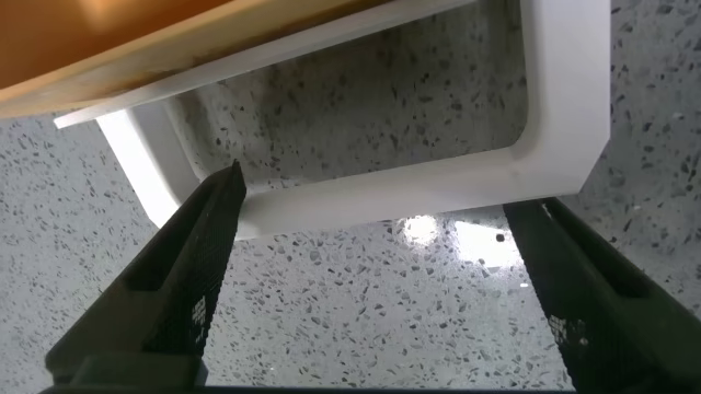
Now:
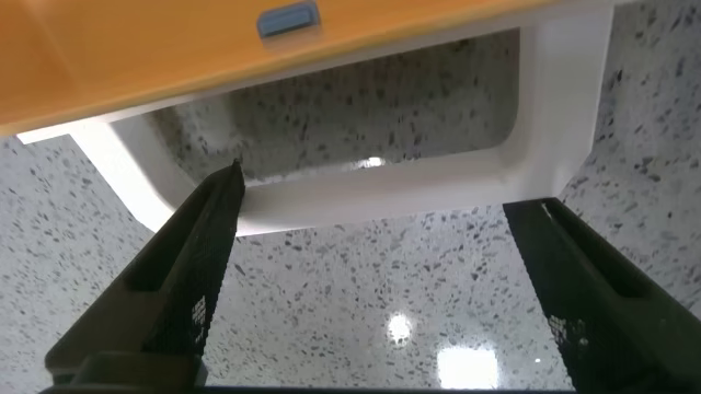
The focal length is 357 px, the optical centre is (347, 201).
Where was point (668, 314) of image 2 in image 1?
on the gripper
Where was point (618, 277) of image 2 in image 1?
on the gripper
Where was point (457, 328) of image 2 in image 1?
out of view
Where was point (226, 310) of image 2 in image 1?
out of view
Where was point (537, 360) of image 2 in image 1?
out of view
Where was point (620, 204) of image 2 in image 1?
hidden
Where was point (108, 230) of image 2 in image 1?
hidden
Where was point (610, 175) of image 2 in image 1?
hidden
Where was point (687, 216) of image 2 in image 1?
out of view
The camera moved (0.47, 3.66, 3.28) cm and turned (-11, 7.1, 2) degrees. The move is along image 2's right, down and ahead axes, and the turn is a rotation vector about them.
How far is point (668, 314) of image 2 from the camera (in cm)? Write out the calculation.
In image 1: it moves with the camera, so can't triangulate
Estimated depth ≈ 7.0 cm
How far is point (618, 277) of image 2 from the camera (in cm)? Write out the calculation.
In image 1: it moves with the camera, so can't triangulate
Estimated depth ≈ 8.0 cm
